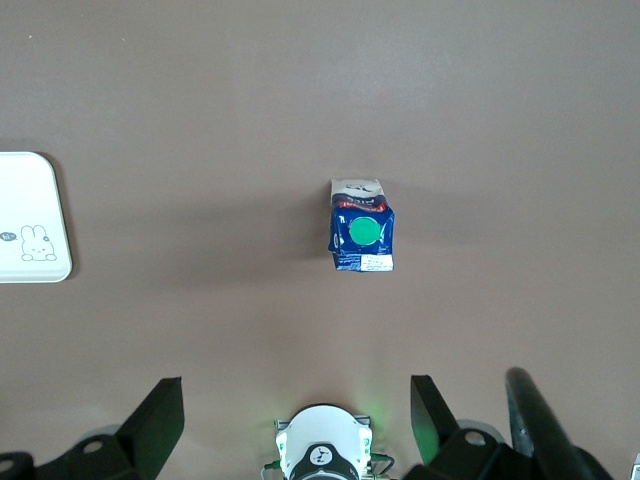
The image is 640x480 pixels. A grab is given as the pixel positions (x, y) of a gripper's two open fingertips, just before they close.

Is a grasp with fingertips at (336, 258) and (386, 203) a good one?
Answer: No

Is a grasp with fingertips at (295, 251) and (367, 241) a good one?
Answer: No

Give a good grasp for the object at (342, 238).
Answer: [[323, 231], [398, 233]]

